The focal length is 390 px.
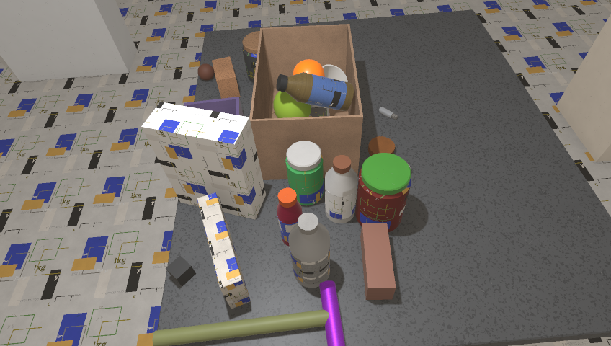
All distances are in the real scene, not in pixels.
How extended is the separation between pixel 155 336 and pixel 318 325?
0.830 ft

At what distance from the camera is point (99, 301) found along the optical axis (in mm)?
1498

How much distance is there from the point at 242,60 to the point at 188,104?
26.9 centimetres

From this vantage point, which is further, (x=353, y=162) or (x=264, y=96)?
(x=264, y=96)

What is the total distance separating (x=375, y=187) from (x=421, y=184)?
0.676 ft

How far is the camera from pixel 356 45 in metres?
1.110

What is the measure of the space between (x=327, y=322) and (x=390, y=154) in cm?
29.3

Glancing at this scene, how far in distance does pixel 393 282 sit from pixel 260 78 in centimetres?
48.0

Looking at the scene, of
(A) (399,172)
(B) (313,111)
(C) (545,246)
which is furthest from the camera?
(B) (313,111)

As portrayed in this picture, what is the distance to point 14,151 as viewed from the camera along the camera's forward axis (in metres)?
2.026

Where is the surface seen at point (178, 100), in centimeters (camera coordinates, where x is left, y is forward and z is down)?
(72.3, 222.1, -41.2)

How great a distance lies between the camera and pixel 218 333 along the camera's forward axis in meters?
0.605

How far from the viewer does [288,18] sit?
107.02 inches

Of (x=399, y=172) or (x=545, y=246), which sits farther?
(x=545, y=246)

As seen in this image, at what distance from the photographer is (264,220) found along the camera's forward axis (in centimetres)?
75.8

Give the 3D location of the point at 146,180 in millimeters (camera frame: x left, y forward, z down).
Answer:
(758, 1864, 36)

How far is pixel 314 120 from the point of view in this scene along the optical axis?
0.686 metres

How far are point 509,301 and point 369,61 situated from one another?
0.682 meters

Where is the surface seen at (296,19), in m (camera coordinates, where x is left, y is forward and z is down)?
(0.062, 2.702, -1.059)

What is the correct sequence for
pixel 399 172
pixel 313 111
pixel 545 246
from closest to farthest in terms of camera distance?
1. pixel 399 172
2. pixel 545 246
3. pixel 313 111

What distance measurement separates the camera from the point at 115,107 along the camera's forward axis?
2.207m

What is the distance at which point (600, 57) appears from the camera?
1.722m
